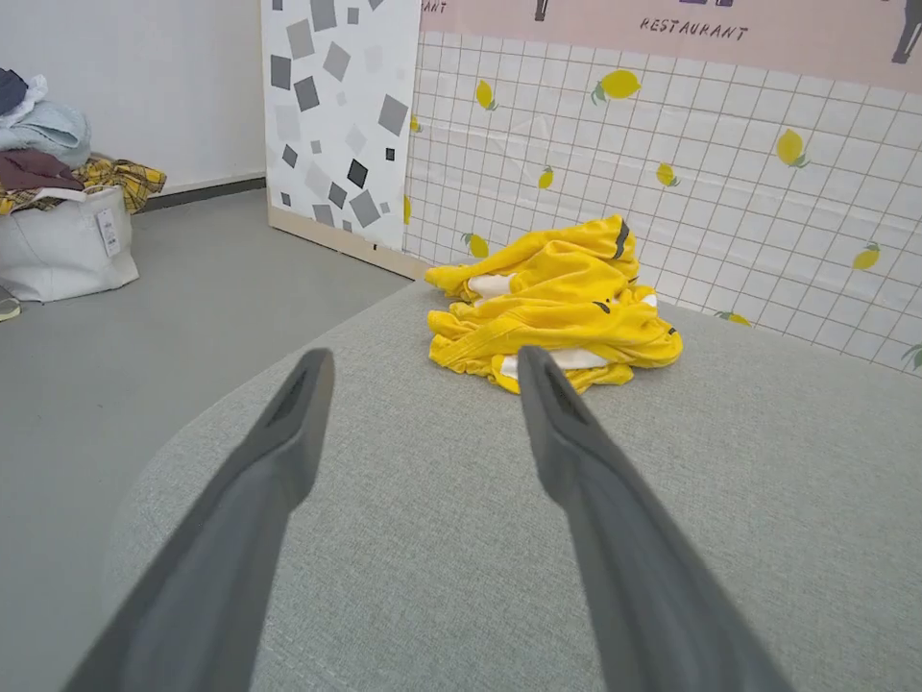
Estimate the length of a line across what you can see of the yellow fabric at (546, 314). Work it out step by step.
Real size ≈ 17.4 cm
Edges: (434, 337), (653, 293)
Size in the image = √((653 - 434)² + (337 - 293)²) = 223 px
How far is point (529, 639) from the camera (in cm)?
20.9
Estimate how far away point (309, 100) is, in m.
1.272
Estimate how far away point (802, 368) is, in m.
0.401
